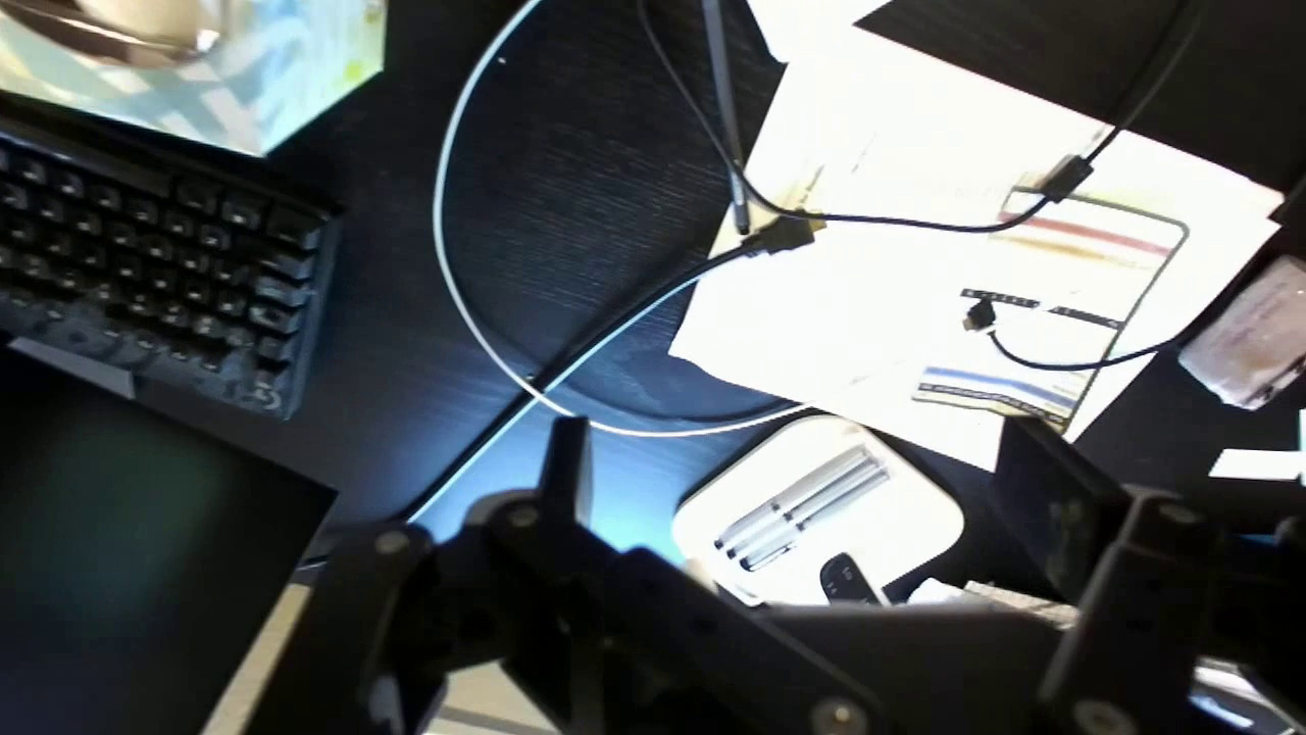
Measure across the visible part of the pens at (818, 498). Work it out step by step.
True size ≈ 13.2 cm
Edges: (728, 557), (877, 460)
Apparent size = √((877 − 728)² + (557 − 460)²) = 178 px
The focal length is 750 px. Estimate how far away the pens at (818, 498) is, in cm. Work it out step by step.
Distance from the camera = focal length × true size / apparent size = 750 × 13.2 / 178 = 55.6 cm
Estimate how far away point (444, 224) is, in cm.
44.1
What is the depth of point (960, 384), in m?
0.486
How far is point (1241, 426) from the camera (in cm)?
50.6
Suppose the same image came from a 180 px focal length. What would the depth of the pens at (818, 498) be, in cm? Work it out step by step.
Distance from the camera = focal length × true size / apparent size = 180 × 13.2 / 178 = 13.3 cm
